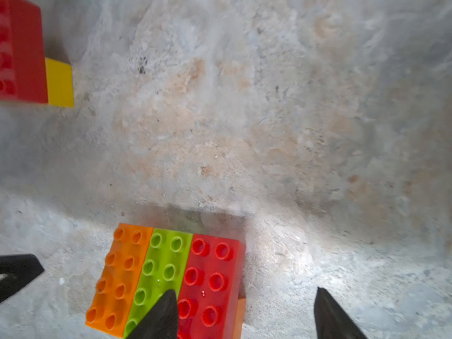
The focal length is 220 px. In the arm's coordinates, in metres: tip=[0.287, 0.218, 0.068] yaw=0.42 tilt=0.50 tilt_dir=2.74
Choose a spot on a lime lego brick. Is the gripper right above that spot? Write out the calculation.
Lime lego brick: pixel (170, 244)
Where the gripper would land: (273, 244)
Gap right in the image ≈ -0.059 m
Gap up in the image ≈ 0.003 m
Image right, in the arm's axes = (cos(yaw), sin(yaw)) = (cos(0.42), sin(0.42)) = (0.913, 0.408)
Image up, in the arm's axes = (-sin(yaw), cos(yaw)) = (-0.408, 0.913)
Move = gap right × image right + gap up × image up = -0.059 × (0.913, 0.408) + 0.003 × (-0.408, 0.913) = (-0.055, -0.021) m
Goal = tip + move = (0.287, 0.218) + (-0.055, -0.021) = (0.232, 0.197) m
Length of the move = √((-0.055)² + (-0.021)²) = 0.059 m
Lined up (within 0.02 m)? 0.059 ≥ 0.02, so no
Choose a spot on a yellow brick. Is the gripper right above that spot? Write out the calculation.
Yellow brick: pixel (57, 69)
Where the gripper would land: (273, 244)
Gap right in the image ≈ -0.176 m
Gap up in the image ≈ 0.117 m
Image right, in the arm's axes = (cos(yaw), sin(yaw)) = (cos(0.42), sin(0.42)) = (0.913, 0.408)
Image up, in the arm's axes = (-sin(yaw), cos(yaw)) = (-0.408, 0.913)
Move = gap right × image right + gap up × image up = -0.176 × (0.913, 0.408) + 0.117 × (-0.408, 0.913) = (-0.208, 0.035) m
Goal = tip + move = (0.287, 0.218) + (-0.208, 0.035) = (0.079, 0.253) m
Length of the move = √((-0.208)² + 0.035²) = 0.211 m
Lined up (within 0.02 m)? 0.211 ≥ 0.02, so no
